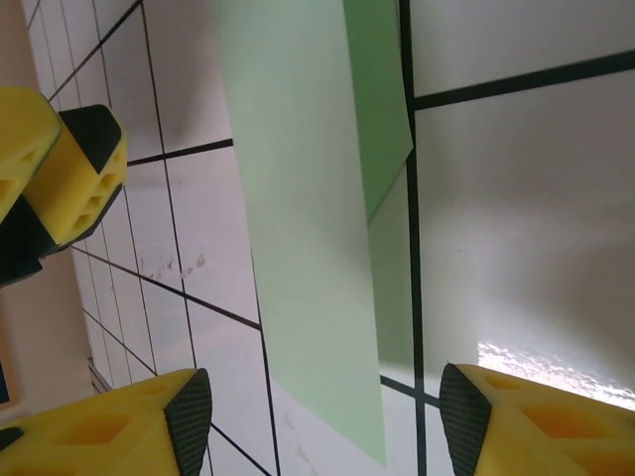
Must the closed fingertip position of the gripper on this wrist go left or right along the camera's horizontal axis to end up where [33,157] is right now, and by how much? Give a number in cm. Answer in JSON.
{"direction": "left", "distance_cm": 9.1}

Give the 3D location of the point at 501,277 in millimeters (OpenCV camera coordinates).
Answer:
(52, 10, 111)

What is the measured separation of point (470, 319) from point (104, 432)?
0.100 metres

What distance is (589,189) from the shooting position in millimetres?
91

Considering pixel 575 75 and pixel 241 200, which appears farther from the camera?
pixel 241 200

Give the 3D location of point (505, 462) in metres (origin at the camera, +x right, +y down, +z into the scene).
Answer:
(0.030, 0.035, 0.062)

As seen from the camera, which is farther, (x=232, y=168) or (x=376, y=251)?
(x=232, y=168)

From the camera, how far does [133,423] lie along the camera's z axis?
66 millimetres

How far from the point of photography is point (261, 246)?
7.23 inches

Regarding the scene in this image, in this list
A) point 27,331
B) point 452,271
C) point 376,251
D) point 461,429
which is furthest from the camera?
point 27,331

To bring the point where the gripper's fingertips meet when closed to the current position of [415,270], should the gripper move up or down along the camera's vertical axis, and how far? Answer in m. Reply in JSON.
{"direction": "up", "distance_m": 0.025}

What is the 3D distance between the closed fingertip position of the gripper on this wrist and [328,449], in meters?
0.116

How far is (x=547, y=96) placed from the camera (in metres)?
0.094

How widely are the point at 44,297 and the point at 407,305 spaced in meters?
0.647

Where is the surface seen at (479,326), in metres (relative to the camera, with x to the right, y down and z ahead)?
(0.050, 0.026, 0.119)

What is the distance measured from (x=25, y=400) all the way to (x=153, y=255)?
484 mm

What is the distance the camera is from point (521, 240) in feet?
0.345

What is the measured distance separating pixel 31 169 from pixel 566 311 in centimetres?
16.2

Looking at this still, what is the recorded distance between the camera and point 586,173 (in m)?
0.091

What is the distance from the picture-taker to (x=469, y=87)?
0.353 feet

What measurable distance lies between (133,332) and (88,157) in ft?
0.983

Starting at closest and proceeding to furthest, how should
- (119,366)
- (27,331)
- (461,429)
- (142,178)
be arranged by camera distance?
1. (461,429)
2. (142,178)
3. (119,366)
4. (27,331)

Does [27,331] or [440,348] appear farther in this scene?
[27,331]

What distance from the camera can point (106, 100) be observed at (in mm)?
339

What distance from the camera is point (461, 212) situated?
0.116 m

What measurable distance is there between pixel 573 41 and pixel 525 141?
24mm

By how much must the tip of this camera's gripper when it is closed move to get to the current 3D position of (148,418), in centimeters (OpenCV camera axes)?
(-3.1, -0.4, -2.6)
